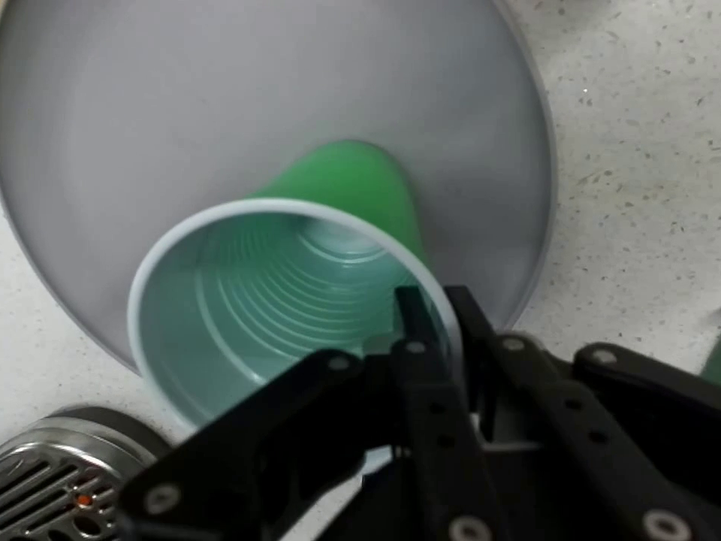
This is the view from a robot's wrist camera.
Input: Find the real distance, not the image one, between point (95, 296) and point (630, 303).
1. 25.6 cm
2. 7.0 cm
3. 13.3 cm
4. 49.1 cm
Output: 1.
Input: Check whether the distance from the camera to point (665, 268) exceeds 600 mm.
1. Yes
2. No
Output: 2.
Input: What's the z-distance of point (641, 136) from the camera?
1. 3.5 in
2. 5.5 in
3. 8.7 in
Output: 3.
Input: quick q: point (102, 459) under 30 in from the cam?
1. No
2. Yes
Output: 2.
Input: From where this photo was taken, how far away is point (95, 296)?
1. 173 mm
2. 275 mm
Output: 2.
